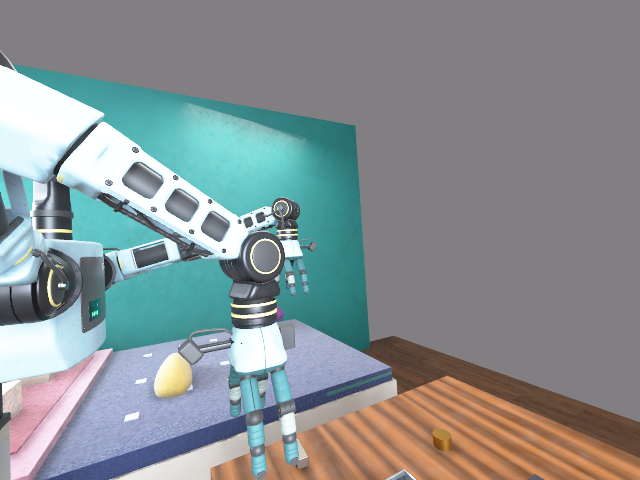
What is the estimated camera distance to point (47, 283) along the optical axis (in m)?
0.378

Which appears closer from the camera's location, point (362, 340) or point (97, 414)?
point (97, 414)

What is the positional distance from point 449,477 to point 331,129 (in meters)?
3.268

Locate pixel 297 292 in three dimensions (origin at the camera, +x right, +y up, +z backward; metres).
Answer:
(-0.237, -0.553, -2.975)

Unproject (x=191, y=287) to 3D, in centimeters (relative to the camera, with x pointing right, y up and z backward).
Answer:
(-114.3, -42.3, -251.1)

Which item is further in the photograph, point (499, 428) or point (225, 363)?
point (225, 363)

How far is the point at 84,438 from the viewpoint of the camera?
1085mm

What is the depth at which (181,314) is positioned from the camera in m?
2.462

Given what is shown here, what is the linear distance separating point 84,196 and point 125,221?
32.6 cm

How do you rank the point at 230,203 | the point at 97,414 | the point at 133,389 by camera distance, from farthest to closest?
the point at 230,203 → the point at 133,389 → the point at 97,414

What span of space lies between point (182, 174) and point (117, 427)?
1.976 m

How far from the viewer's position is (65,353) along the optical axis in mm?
479

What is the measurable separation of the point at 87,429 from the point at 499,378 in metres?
2.863

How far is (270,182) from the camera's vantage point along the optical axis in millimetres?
2906

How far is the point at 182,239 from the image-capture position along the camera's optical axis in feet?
1.108

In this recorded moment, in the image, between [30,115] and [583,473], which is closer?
[30,115]

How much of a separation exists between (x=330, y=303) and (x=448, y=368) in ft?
4.299

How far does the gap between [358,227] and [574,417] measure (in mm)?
2357

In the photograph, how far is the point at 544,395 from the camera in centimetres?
215.5

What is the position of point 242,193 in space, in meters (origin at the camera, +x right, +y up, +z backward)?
(-0.760, 0.456, -2.767)

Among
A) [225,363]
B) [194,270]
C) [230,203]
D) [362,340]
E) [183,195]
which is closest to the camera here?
[183,195]

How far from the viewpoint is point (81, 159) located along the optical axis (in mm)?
237

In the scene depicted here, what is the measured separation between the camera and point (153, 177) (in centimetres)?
28.5
